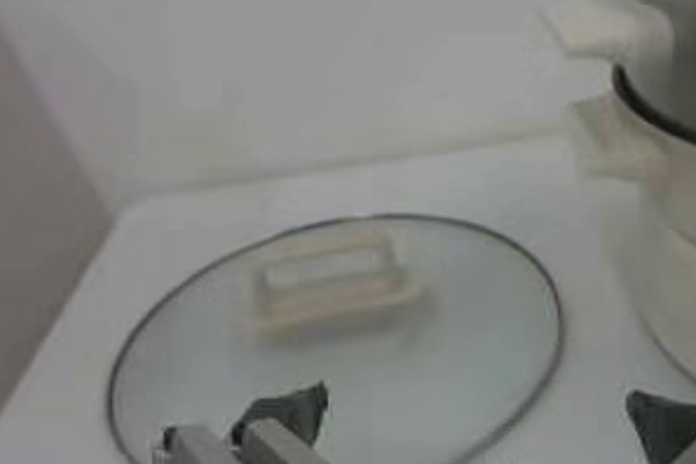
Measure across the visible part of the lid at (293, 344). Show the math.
Real span ~ 28.1 cm
Edge pixels: (127, 344), (561, 344)
Span in the image = 561 - 127 = 434 px
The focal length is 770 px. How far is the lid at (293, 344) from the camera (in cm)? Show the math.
Depth = focal length * real span / span in the image = 770 * 28.1 / 434 = 49.9 cm
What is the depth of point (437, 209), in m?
0.62
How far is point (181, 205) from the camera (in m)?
0.69
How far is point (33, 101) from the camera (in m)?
0.68
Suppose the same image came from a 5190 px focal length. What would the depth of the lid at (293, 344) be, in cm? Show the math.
Depth = focal length * real span / span in the image = 5190 * 28.1 / 434 = 336.0 cm
